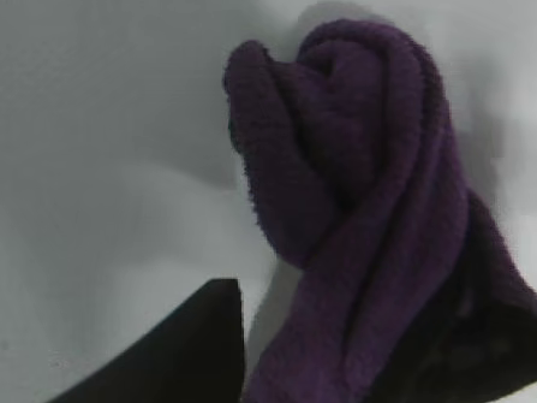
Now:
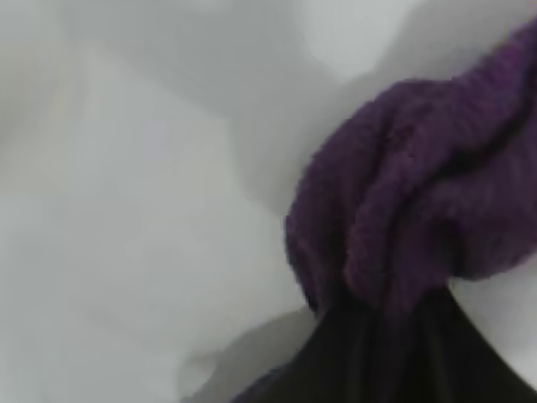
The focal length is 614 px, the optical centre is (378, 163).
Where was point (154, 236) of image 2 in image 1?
out of view
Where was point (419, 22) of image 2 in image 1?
out of view
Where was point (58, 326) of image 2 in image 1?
out of view
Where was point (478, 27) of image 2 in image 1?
out of view
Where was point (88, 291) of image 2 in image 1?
out of view
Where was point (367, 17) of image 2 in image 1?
out of view
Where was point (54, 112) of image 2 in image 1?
out of view
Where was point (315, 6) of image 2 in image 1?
out of view
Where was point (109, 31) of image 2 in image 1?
out of view
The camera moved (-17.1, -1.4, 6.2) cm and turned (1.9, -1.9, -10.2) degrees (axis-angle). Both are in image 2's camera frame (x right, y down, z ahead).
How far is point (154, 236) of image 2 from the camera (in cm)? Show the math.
Same point in image 1: out of view, so can't triangulate
Estimated depth ≈ 14.5 cm
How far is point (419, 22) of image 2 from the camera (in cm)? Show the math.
Same point in image 1: out of view, so can't triangulate
Estimated depth ≈ 13.6 cm
